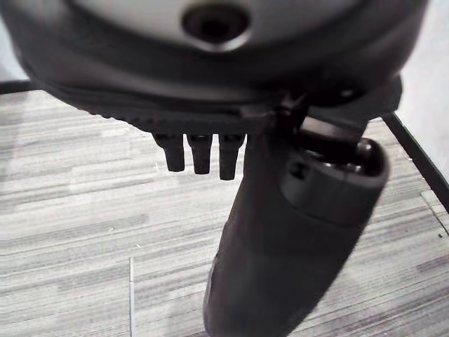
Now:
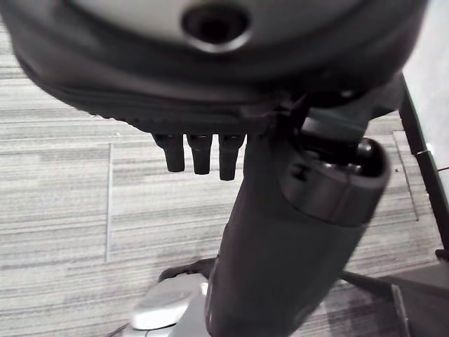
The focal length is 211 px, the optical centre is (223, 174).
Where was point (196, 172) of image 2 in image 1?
on the gripper
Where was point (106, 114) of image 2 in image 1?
on the gripper
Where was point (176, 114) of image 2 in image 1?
on the gripper
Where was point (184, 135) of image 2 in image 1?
on the gripper
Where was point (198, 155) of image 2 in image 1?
on the gripper
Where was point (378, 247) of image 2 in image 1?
out of view
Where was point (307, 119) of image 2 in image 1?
on the gripper
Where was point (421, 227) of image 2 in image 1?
out of view
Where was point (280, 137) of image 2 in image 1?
on the gripper
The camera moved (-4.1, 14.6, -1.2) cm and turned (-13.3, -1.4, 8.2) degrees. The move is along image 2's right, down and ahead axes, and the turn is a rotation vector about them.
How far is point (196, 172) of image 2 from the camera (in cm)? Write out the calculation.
Match in image 1: it moves with the camera, so can't triangulate
Depth by eye ≈ 8.0 cm
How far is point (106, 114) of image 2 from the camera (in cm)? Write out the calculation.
Match in image 1: it moves with the camera, so can't triangulate
Depth by eye ≈ 5.6 cm
